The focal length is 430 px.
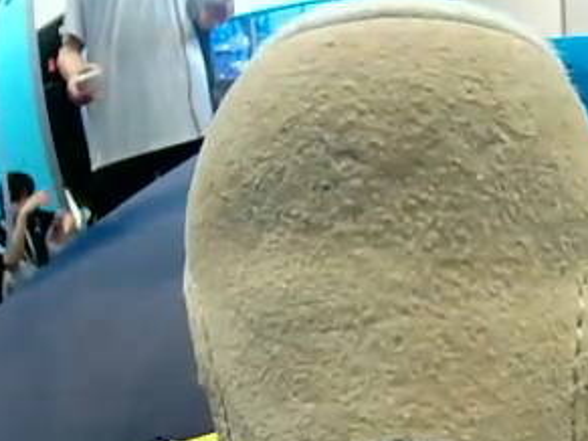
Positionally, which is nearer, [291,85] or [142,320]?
[291,85]

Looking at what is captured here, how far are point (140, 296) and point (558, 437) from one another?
0.932 ft

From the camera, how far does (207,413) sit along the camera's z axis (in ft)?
0.54

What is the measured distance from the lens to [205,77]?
121.4cm

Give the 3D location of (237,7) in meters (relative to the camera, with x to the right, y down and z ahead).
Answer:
(-0.328, -0.963, 1.793)

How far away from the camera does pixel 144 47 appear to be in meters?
1.06

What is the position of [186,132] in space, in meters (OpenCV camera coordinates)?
(-0.313, -0.244, 1.166)

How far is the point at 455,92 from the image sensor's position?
0.05m

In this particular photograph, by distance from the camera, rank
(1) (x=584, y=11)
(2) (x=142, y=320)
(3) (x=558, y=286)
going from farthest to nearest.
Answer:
(1) (x=584, y=11)
(2) (x=142, y=320)
(3) (x=558, y=286)

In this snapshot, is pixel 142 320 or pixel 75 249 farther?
pixel 75 249

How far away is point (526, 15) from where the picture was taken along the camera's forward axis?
5.582ft

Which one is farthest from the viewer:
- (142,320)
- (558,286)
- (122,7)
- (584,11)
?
(584,11)

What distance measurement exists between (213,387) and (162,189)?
57.6cm

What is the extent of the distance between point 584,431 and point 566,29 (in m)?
2.34

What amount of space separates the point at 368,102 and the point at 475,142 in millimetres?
16

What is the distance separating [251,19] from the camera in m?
1.90

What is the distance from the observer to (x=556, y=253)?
51 millimetres

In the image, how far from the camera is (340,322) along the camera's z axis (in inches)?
2.26

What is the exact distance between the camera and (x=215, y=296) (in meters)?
0.07

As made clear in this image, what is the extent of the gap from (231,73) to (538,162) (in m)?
2.35

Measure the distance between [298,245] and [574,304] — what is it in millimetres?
41

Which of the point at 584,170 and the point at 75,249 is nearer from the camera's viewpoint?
the point at 584,170

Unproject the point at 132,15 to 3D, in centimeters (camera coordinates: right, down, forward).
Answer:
(-48.3, -54.6, 101.5)
